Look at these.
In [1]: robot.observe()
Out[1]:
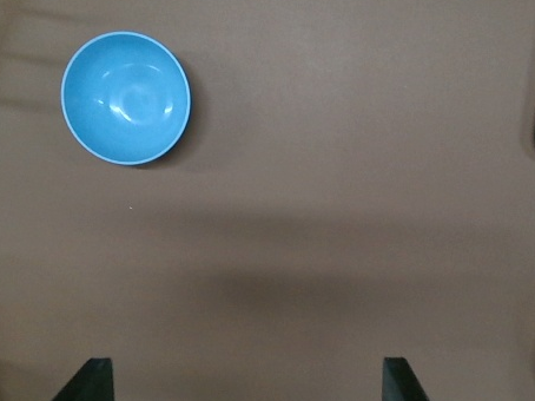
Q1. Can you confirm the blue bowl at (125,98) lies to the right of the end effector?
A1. no

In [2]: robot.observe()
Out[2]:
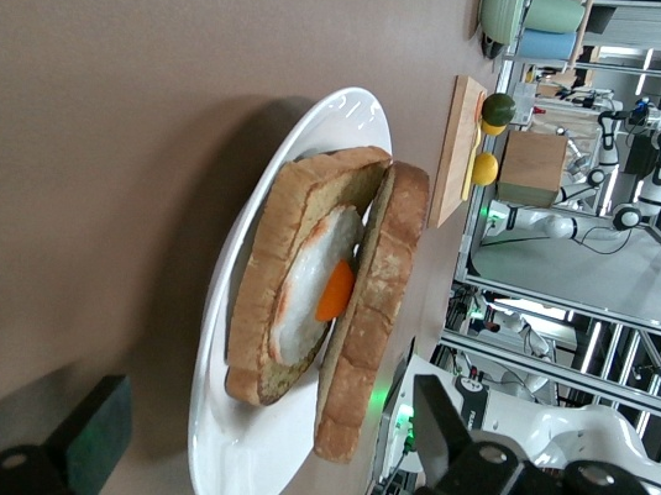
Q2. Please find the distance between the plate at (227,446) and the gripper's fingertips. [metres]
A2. 0.082 m

